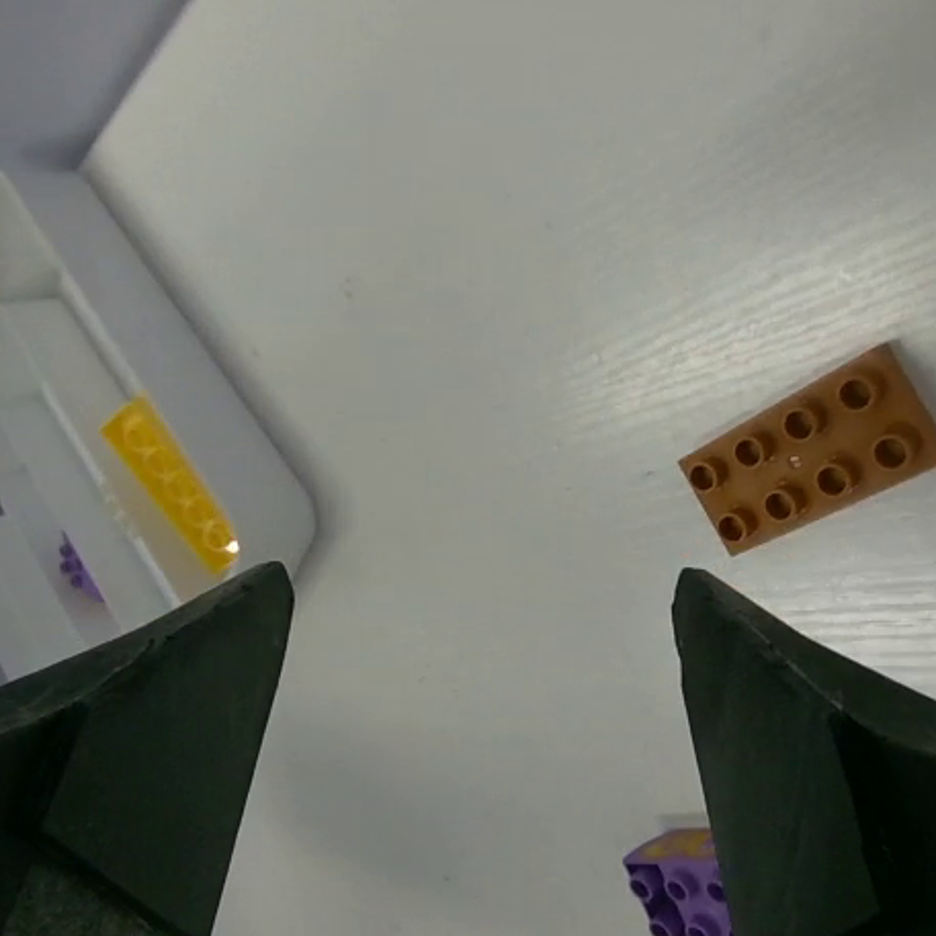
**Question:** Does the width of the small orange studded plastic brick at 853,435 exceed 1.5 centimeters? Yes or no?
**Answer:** yes

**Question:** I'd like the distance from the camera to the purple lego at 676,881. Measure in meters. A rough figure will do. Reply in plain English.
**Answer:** The purple lego at 676,881 sits 0.26 meters from the camera.

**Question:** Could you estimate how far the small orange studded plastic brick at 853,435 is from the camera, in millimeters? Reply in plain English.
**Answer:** The camera is separated from the small orange studded plastic brick at 853,435 by 194 millimeters.

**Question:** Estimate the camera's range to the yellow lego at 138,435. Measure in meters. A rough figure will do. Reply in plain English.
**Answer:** The range from the camera to the yellow lego at 138,435 is 0.40 meters.

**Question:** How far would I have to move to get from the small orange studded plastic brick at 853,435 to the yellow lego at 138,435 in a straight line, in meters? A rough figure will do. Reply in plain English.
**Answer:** Taking depth into account, the small orange studded plastic brick at 853,435 and the yellow lego at 138,435 are 0.34 meters apart.

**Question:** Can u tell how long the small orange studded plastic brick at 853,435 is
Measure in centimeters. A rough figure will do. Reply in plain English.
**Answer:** Taking its longest dimension, the small orange studded plastic brick at 853,435 measures about 6 centimeters.

